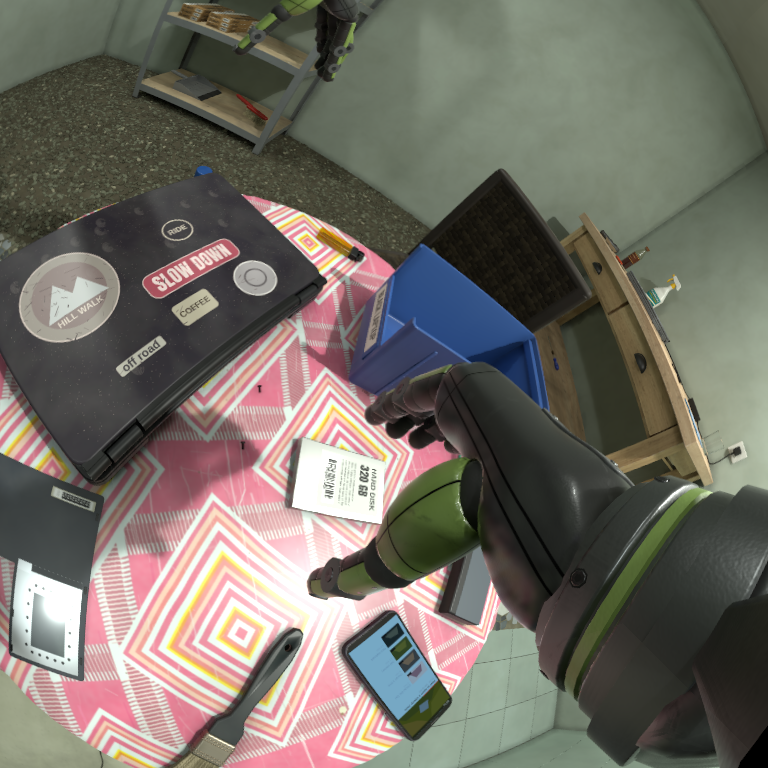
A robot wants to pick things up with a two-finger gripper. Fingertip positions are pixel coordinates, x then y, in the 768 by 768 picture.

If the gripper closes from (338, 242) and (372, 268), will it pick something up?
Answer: Yes

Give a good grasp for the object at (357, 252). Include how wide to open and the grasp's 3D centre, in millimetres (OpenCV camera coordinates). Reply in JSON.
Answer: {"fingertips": [[337, 245], [371, 267]], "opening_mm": 65, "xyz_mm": [-45, -197, 521]}

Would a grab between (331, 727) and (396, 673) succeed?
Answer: No

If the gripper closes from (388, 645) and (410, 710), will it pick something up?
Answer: No

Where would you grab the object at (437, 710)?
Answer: [[369, 707], [427, 654]]

